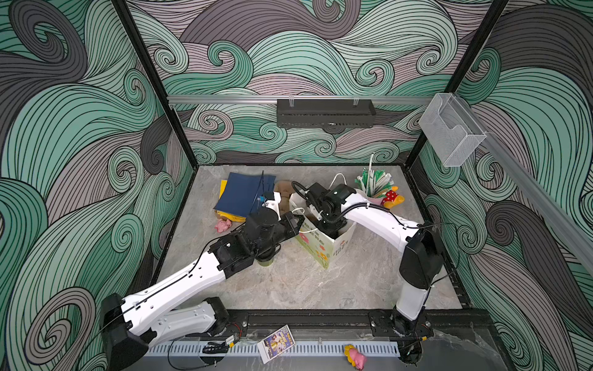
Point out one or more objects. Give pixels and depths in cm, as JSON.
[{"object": "green paper coffee cup", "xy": [269, 262], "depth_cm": 84.6}, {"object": "colourful picture card", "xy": [280, 340], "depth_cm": 70.4}, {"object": "wrapped straws bundle", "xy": [374, 182], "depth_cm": 93.7}, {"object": "white slotted cable duct", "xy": [168, 349], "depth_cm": 69.8}, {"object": "black base rail", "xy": [446, 322], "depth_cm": 76.6}, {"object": "red yellow plush toy", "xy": [392, 198], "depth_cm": 102.2}]
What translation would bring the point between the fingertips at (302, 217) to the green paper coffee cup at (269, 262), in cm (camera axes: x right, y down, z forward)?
-11.7, 19.4, 14.8
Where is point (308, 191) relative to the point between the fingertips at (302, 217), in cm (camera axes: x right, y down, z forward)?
1.5, -7.9, -1.3
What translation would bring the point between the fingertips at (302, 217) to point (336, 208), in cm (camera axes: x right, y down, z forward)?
8.5, -3.8, -9.4
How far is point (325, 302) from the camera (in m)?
0.794
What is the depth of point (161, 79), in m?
0.913
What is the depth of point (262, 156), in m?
1.225
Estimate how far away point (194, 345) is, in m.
0.714
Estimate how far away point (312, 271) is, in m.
0.867
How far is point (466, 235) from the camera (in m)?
0.870
